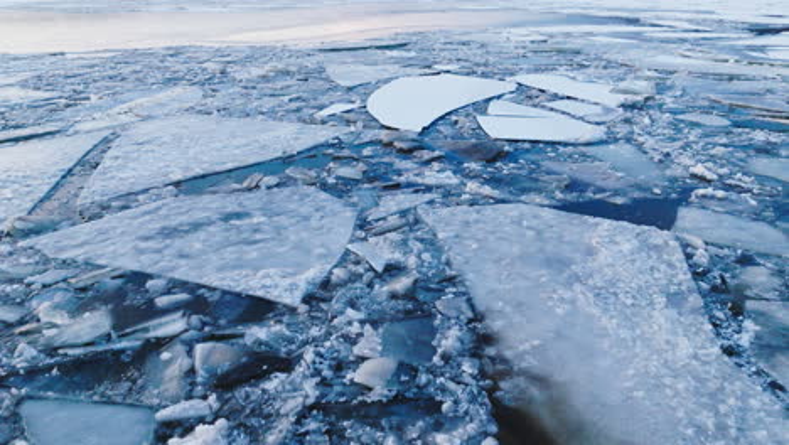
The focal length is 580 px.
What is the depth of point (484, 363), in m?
3.638
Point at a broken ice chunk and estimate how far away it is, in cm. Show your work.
Position in the image: (221, 241)
Opposite edges: (26, 241), (349, 235)
Apparent span = √((349 - 26)² + (241 - 235)²) = 323 px
Actual span ≈ 280.0 cm
Depth = focal length × actual span / apparent span = 580 × 280.0 / 323 = 502.8 cm
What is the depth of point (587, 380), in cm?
349.4
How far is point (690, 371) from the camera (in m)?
3.511
